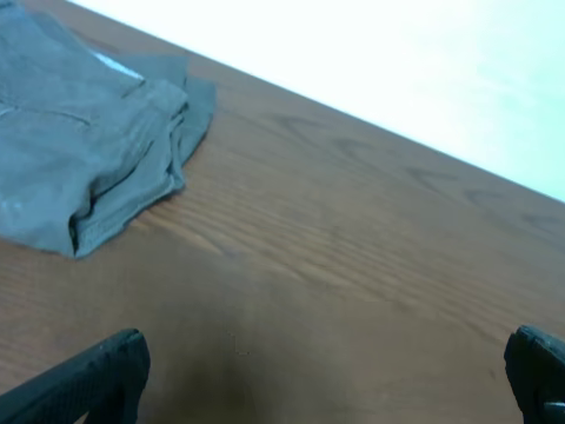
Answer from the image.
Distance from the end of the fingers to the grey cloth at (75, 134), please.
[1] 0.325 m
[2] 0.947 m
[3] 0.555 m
[1]
